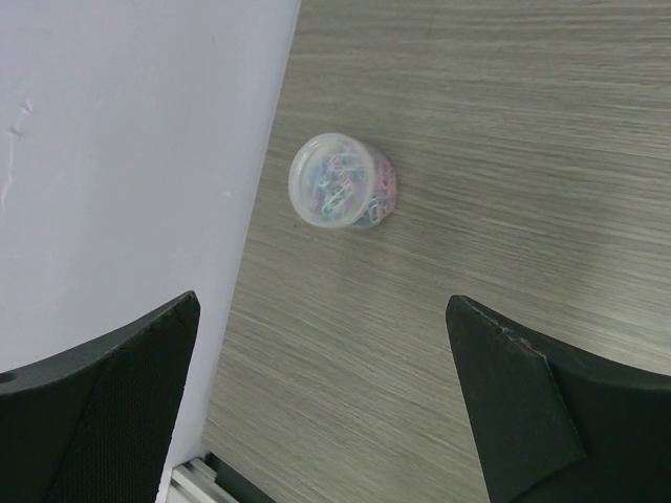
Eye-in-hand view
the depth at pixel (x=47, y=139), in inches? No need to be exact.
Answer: 9
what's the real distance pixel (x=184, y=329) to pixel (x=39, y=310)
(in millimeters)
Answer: 193
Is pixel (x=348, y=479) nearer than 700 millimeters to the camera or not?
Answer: Yep.
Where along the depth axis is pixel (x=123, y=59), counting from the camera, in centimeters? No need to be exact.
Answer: 26
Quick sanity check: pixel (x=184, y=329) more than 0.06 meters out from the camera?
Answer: Yep.
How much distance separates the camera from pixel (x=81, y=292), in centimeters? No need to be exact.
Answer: 28
